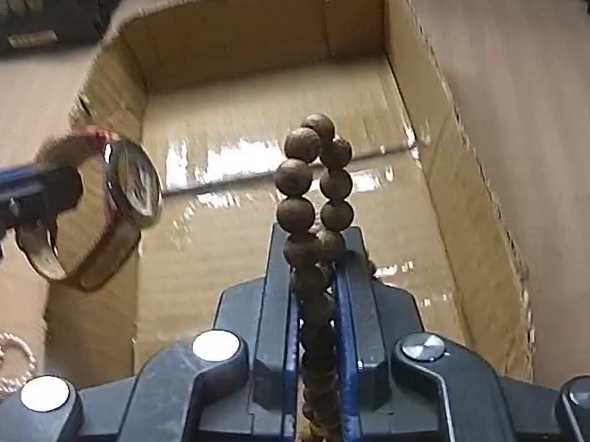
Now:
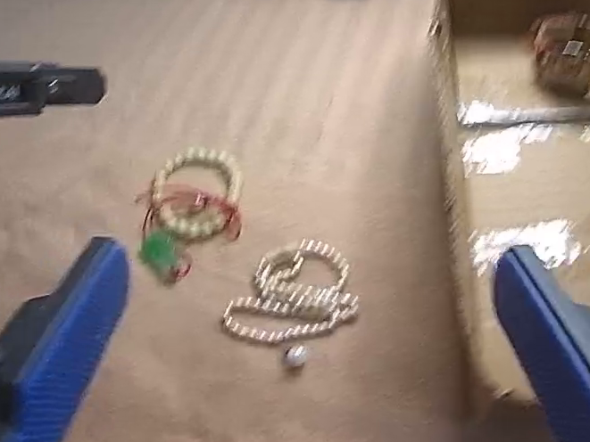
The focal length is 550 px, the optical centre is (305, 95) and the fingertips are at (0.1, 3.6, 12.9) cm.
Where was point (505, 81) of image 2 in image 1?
[196, 139]
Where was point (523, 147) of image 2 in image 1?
[204, 215]
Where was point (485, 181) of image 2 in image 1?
[155, 258]
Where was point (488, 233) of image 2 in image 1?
[151, 317]
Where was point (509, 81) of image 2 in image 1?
[200, 139]
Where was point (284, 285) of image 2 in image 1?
out of view
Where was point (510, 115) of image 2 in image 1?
[195, 179]
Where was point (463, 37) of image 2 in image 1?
[158, 94]
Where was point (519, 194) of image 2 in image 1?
[193, 270]
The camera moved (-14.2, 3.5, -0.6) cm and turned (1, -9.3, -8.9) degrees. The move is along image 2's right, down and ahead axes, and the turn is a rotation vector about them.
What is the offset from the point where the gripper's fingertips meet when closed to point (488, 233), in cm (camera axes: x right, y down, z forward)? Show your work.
Match in image 1: (151, 317)
Lens distortion: too large to triangulate
Depth ≈ 26.0 cm
Right of the camera ≈ 9.2 cm
Down from the camera ≈ 7.0 cm
Offset = (right, down, depth) − fingertips = (9.2, 7.0, 26.0) − (0.1, 3.6, 12.9) = (9.1, 3.4, 13.1) cm
Would closing now pinch that exact spot? no
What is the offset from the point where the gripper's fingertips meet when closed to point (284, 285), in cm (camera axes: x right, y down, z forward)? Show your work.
Match in image 1: out of view, so can't triangulate
Depth ≈ 26.5 cm
Right of the camera ≈ -1.1 cm
Down from the camera ≈ 9.6 cm
Offset = (right, down, depth) − fingertips = (-1.1, 9.6, 26.5) − (0.1, 3.6, 12.9) = (-1.2, 6.0, 13.6) cm
Would closing now pinch that exact spot? no
